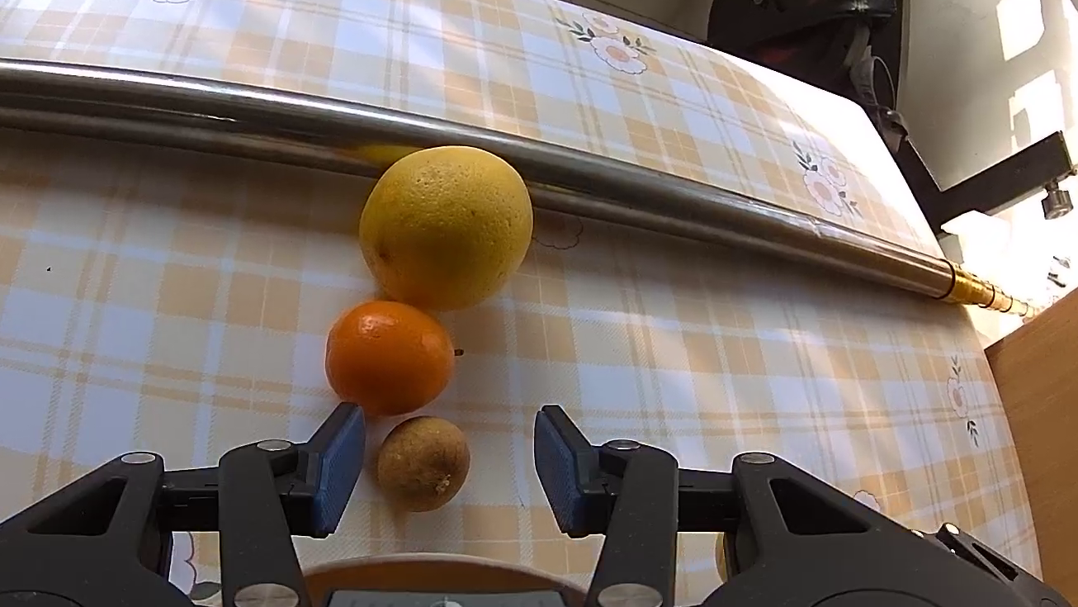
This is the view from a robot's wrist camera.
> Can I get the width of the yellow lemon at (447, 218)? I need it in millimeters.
57 millimeters
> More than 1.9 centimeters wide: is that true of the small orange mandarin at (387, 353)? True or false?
true
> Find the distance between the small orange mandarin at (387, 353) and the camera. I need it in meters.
0.178 meters
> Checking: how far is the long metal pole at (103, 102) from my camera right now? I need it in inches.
7.9 inches
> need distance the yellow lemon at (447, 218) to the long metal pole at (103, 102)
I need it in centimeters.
13.9 centimeters
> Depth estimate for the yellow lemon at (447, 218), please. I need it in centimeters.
18.8 centimeters
